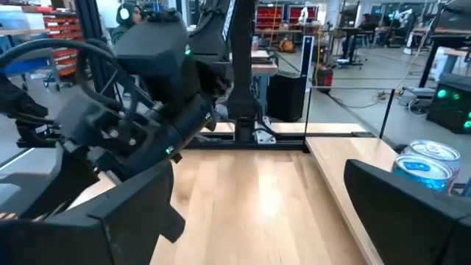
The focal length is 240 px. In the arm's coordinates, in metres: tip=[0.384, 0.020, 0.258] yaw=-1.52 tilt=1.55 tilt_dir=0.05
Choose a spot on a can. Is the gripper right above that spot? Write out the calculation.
Can: at (416, 168)
Going straight down, the gripper lands: below the picture
Error right in the picture ≈ 0.193 m
Error up in the picture ≈ 0.138 m
Picture right, in the arm's axes = (cos(yaw), sin(yaw)) = (cos(-1.52), sin(-1.52)) = (0.051, -0.999)
Picture up, in the arm's axes = (-sin(yaw), cos(yaw)) = (0.999, 0.051)
Move = error right · picture right + error up · picture up = 0.193 · (0.051, -0.999) + 0.138 · (0.999, 0.051) = (0.148, -0.186) m
Goal = tip + move = (0.384, 0.020) + (0.148, -0.186) = (0.532, -0.166) m
Distance to move = √(0.148² + (-0.186)²) = 0.238 m
Lined up (within 0.02 m)? 0.238 ≥ 0.02, so no
